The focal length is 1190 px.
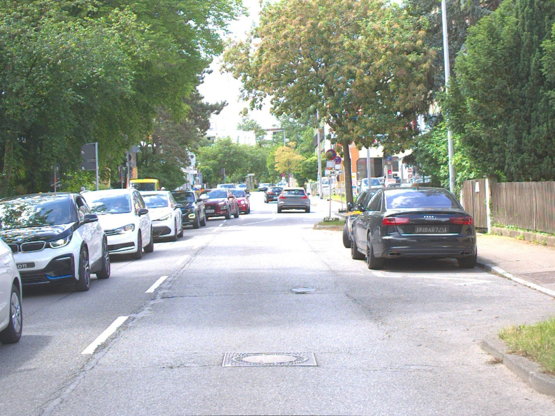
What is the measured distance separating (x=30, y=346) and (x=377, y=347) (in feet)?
11.6

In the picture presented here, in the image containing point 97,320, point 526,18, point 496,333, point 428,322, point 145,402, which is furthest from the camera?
point 526,18

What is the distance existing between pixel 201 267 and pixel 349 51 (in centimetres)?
1807

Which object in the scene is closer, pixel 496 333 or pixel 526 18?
pixel 496 333

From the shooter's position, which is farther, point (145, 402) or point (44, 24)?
point (44, 24)

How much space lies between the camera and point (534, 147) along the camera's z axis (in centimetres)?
2870

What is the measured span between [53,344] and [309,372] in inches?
136

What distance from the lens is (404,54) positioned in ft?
123

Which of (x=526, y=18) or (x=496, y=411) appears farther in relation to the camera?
(x=526, y=18)

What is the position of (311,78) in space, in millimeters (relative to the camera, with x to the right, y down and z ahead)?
(1130, -4278, 39471)

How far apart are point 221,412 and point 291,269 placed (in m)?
13.7

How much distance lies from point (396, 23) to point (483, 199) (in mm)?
7503

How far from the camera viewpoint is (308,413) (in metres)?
7.99

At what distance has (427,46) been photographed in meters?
38.2

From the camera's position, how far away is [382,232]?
21.0m

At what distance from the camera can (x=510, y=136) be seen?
95.9ft

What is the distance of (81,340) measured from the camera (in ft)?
40.2

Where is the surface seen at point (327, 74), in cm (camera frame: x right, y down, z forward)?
(162, -431, 3867)

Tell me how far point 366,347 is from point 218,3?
4228cm

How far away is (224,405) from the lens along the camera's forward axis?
326 inches

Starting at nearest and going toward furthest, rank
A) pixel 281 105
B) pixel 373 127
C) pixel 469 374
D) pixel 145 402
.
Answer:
pixel 145 402, pixel 469 374, pixel 373 127, pixel 281 105

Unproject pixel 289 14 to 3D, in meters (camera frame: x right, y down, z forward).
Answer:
(0.40, -6.63, 41.02)

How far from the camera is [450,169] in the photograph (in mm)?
37204
